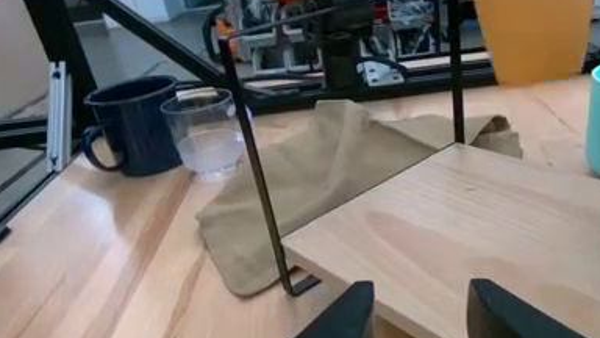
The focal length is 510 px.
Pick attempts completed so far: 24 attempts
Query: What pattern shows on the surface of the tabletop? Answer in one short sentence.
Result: The tabletop has a streaky wood grain with lighter and darker bands.
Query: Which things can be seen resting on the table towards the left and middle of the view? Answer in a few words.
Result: dark mug, clear glass, tan cloth, wire-framed shelf
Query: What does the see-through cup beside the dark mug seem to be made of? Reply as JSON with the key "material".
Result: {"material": "glass or clear plastic"}
Query: Find the distance between the surface at (263, 288) and the camera. Report lengths in m.
Result: The estimated depth of the surface at (263, 288) from the camera is 0.37 meters.
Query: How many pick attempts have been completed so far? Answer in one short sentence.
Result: So far, 24 attempts have been completed.
